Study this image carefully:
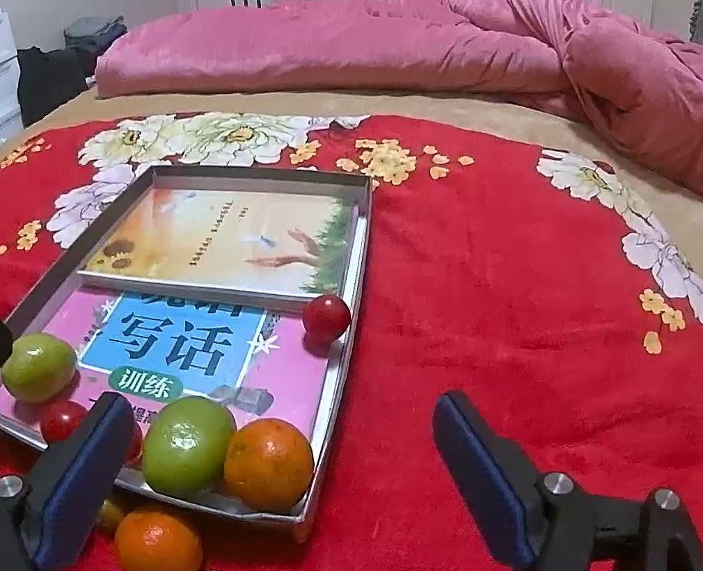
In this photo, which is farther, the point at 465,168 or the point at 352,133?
the point at 352,133

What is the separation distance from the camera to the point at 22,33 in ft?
4.476

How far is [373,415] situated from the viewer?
22.6 cm

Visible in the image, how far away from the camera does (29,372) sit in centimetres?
19.2

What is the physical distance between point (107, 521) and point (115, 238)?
25.1cm

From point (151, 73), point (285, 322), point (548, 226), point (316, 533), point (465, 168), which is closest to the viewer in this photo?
point (316, 533)

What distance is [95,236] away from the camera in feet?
1.041

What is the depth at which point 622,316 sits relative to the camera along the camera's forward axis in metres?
0.271

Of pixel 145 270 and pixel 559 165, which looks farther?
pixel 559 165

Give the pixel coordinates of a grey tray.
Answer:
(338, 370)

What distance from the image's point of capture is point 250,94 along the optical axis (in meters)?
0.680

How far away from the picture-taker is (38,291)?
25.3cm

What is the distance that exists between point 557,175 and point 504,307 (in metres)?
0.216

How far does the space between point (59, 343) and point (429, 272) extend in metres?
0.258

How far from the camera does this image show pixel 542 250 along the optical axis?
1.074 ft

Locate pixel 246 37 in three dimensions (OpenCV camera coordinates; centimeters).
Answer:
(-18.5, -47.8, 70.1)

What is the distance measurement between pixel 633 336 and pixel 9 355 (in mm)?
353

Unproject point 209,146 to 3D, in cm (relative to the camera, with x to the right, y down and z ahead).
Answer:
(-16.9, -17.1, 48.1)
